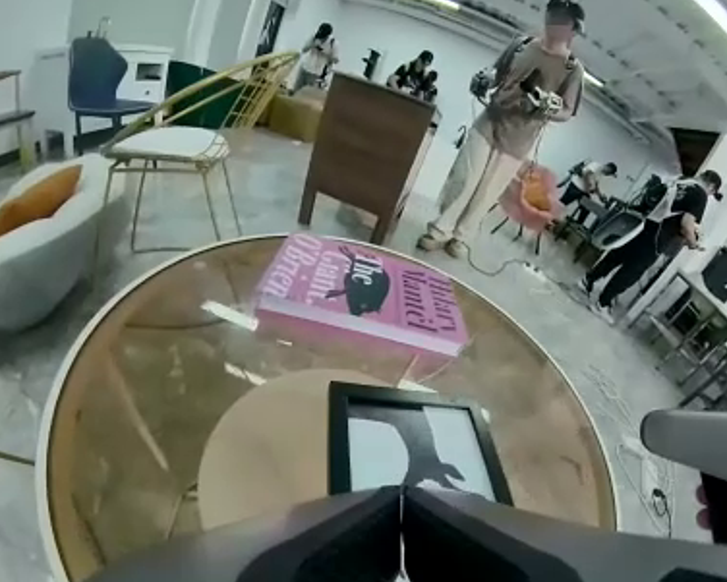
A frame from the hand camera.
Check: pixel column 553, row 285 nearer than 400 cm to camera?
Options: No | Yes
Yes

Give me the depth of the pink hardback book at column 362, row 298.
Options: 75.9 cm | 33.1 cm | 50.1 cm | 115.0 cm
33.1 cm

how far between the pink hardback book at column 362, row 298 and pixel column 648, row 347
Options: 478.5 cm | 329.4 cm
329.4 cm

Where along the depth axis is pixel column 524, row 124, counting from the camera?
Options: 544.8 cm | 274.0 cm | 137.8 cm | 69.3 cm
137.8 cm

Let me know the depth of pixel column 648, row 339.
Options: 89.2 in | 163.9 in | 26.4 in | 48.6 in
89.2 in

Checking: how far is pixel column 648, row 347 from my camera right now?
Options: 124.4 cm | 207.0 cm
207.0 cm

